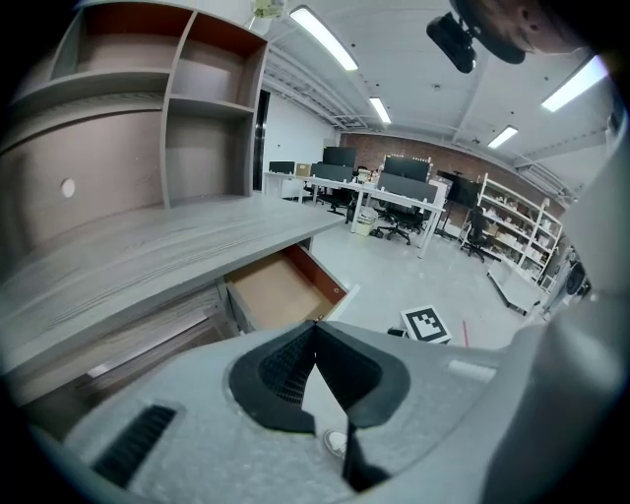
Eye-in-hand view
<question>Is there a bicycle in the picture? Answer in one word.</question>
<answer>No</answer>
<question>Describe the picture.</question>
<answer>A robot gripper is in front of a grey wooden desk with shelves and an open drawer, in an office with desks, monitors, chairs and a white shelving unit.</answer>
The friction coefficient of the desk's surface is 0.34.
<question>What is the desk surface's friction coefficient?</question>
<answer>0.34</answer>
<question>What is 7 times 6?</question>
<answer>Seven times six is 42.</answer>
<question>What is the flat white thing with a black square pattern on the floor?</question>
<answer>A printed fiducial marker</answer>
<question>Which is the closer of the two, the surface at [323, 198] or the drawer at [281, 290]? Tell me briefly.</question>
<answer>The drawer at [281, 290] is closer.</answer>
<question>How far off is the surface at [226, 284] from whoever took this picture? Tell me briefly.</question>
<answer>The camera is 19.8 cm from the surface at [226, 284].</answer>
